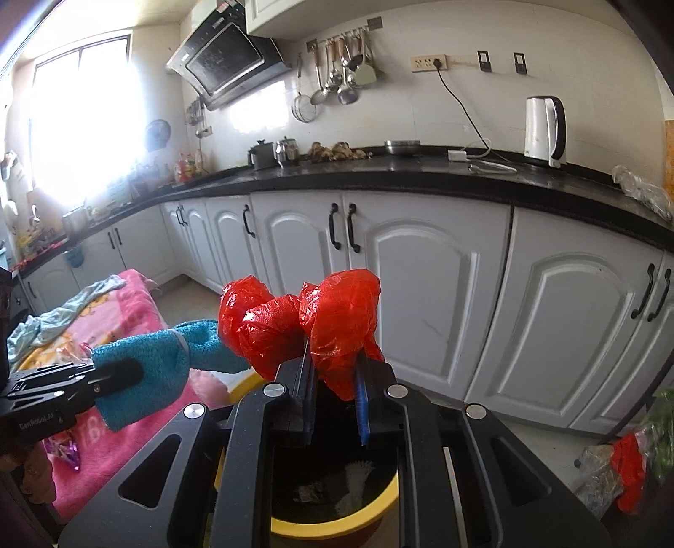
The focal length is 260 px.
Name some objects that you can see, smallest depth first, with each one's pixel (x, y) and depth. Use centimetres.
1. metal bowl: [397, 148]; 85.0 cm
2. metal ladle: [335, 77]; 96.3 cm
3. metal ladle: [346, 95]; 99.4 cm
4. metal ladle: [319, 96]; 105.7 cm
5. metal pot: [287, 152]; 105.9 cm
6. metal strainer: [302, 108]; 113.1 cm
7. metal pot: [261, 156]; 132.6 cm

